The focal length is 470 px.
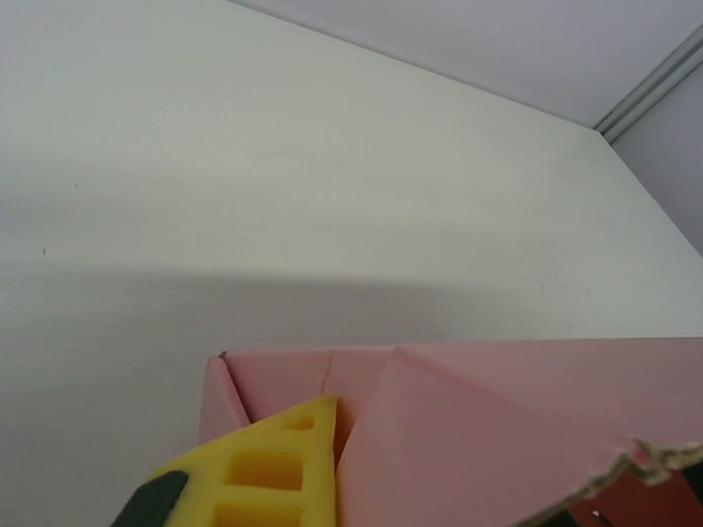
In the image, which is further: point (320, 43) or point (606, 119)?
point (606, 119)

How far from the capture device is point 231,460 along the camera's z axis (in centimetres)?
6.9

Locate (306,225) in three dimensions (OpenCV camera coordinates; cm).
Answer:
(-2.4, -2.1, 25.2)

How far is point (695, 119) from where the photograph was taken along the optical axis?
573 mm

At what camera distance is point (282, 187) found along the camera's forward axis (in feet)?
0.856

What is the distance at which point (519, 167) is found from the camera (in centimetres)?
43.4

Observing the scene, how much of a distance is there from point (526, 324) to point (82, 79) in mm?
289

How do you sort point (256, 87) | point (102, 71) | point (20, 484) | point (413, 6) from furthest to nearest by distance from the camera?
1. point (413, 6)
2. point (256, 87)
3. point (102, 71)
4. point (20, 484)

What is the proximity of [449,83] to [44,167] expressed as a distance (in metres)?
0.385

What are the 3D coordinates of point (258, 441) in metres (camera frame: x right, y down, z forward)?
(-0.015, 0.028, 0.075)

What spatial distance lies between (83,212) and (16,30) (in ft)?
0.402

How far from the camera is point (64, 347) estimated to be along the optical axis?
159mm

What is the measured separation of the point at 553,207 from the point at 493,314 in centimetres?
18.1

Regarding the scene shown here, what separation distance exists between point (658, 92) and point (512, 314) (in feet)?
1.625

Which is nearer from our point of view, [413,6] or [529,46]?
[413,6]

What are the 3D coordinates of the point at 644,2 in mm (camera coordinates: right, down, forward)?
(324, -288, 511)

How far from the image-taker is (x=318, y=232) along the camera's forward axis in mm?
253

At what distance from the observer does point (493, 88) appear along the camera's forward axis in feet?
1.799

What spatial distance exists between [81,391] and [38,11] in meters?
0.221

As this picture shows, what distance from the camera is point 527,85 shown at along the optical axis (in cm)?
56.3

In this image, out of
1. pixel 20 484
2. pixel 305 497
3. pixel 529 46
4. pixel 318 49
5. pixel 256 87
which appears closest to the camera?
pixel 305 497

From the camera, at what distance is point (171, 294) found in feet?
0.624

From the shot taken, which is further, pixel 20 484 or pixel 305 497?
pixel 20 484
